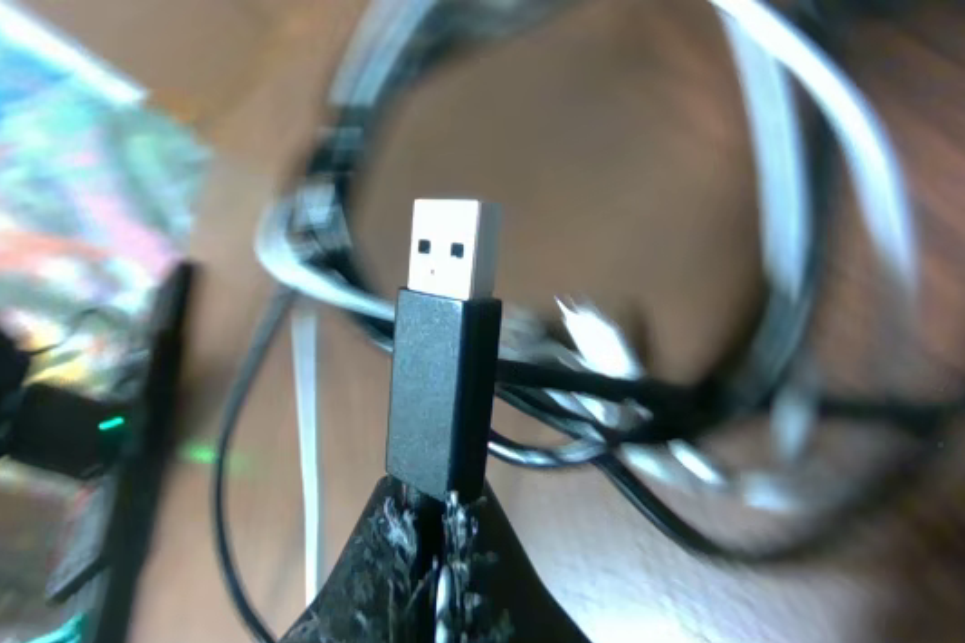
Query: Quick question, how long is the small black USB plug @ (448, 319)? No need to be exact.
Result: around 4 cm
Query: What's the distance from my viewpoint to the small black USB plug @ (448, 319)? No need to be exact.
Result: Depth: 8 cm.
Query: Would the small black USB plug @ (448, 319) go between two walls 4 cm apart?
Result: Yes.
